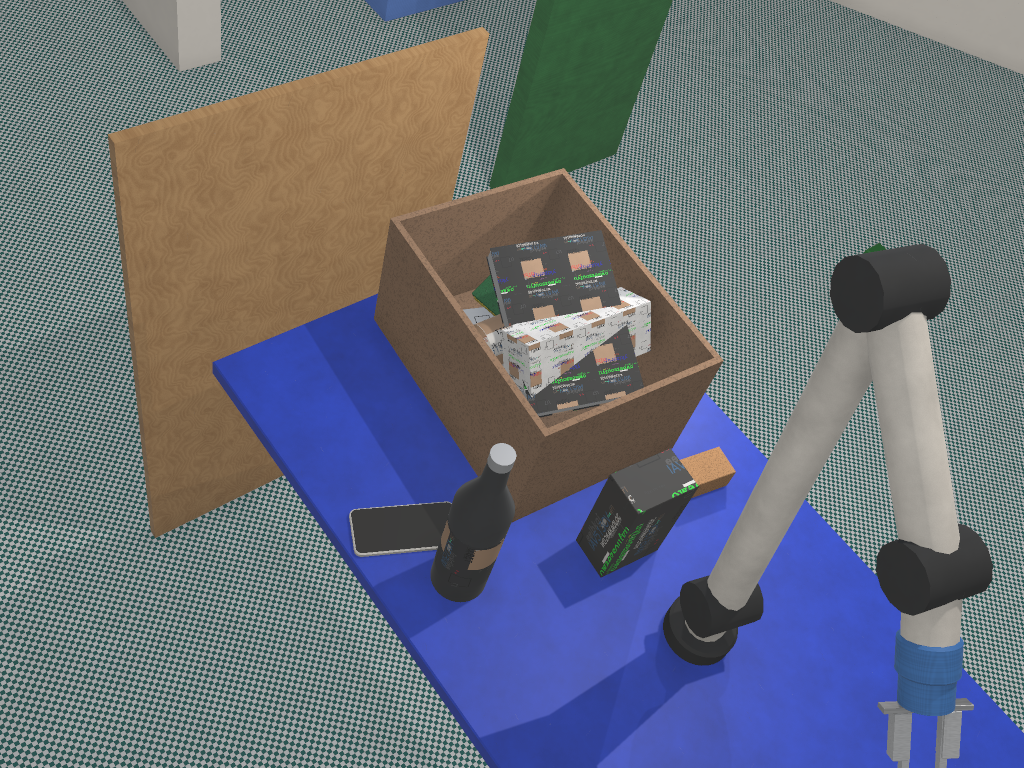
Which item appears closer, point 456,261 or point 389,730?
point 456,261

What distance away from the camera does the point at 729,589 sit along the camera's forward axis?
1.345 m

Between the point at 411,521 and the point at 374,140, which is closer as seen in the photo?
the point at 411,521

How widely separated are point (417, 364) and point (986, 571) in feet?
2.763

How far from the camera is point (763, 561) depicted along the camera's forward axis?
4.260 feet

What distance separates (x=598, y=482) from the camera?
1599mm

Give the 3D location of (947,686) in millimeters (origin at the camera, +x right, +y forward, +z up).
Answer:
(426, 1071, -296)

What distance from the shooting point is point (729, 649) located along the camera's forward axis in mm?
1444

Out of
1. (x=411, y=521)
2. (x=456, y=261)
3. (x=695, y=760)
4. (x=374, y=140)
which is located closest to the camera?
(x=695, y=760)

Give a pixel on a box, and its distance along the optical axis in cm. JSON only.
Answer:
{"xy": [570, 340], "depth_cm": 148.2}

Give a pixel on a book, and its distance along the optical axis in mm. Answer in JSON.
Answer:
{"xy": [560, 292], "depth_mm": 1527}

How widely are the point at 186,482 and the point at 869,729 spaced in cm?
146.0

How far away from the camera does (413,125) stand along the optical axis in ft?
6.211

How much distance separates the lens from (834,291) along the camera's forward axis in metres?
1.038

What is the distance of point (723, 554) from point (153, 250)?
997 mm

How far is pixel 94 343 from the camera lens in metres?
2.664

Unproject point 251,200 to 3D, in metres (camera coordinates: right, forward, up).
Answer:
(-0.422, 1.775, 0.297)

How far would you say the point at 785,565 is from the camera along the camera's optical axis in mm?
1581

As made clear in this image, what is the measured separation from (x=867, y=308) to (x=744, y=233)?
2.462 m
